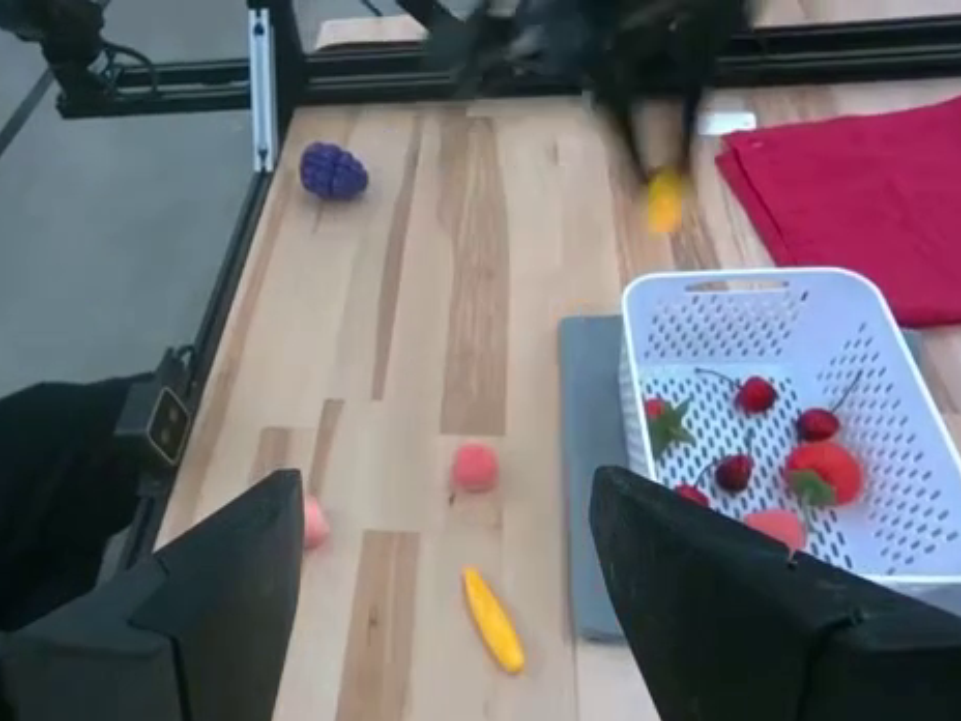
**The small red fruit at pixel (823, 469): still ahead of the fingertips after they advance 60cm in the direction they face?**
No

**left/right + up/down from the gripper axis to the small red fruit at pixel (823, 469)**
Right by 24.4cm and down by 13.1cm

